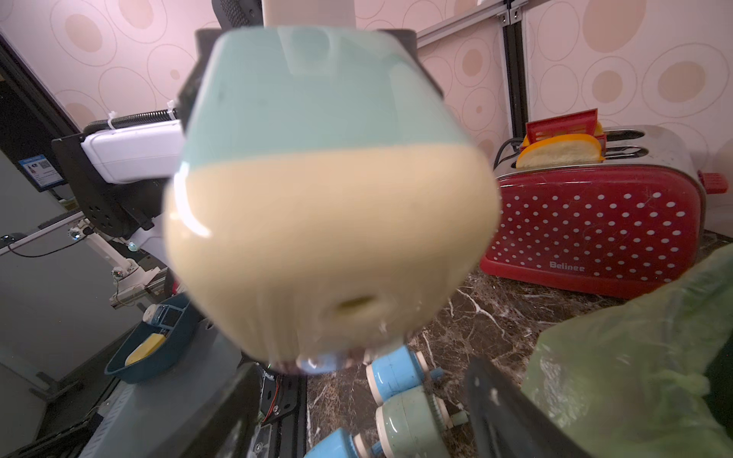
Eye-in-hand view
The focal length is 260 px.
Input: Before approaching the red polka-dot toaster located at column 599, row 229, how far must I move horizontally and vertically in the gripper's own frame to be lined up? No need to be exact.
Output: 31 cm right; 7 cm down
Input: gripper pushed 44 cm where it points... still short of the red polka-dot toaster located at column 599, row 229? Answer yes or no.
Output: No
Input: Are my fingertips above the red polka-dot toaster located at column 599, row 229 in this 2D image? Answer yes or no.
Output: No
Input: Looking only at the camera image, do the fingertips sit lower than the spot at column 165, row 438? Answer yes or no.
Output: No
